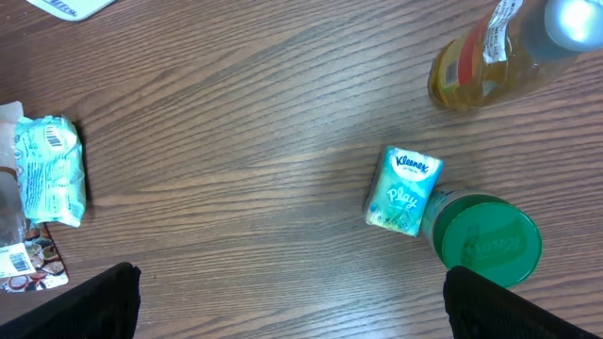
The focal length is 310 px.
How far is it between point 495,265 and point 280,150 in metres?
0.206

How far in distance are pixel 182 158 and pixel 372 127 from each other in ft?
0.672

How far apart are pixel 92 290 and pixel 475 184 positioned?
303mm

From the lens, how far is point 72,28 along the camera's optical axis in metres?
0.338

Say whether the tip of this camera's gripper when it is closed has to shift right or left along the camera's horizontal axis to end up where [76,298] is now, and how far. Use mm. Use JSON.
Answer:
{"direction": "left", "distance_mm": 51}

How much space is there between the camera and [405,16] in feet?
0.913

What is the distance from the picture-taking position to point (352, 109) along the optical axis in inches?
11.68

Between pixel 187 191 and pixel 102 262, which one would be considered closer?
pixel 187 191

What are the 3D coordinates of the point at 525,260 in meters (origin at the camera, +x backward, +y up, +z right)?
(-0.210, -0.064, 0.158)

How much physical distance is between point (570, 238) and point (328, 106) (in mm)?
254

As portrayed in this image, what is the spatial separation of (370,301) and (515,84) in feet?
0.791

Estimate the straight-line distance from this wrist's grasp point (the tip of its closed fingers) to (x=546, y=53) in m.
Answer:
0.152

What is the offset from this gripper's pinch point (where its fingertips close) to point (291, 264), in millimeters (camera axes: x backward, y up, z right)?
(-232, -68, -8)

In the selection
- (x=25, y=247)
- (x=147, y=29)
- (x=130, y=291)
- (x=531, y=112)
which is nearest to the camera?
(x=130, y=291)

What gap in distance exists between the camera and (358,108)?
0.970 feet

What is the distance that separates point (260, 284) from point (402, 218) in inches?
6.74

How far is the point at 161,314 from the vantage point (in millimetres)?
364

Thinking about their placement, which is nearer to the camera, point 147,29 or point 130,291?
point 130,291

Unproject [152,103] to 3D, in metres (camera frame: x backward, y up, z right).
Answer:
(-0.332, 0.071, -0.160)

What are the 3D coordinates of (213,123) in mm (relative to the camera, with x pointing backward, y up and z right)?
(-323, 47, -90)

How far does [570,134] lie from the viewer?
26.7 centimetres

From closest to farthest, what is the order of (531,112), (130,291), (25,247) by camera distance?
(130,291) → (531,112) → (25,247)

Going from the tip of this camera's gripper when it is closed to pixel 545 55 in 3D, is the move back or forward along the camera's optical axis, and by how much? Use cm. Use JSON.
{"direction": "forward", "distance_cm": 4.8}

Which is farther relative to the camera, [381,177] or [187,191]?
[187,191]

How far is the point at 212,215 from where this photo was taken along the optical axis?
0.336m

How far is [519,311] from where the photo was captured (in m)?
0.066

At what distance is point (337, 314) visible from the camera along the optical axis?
325 millimetres
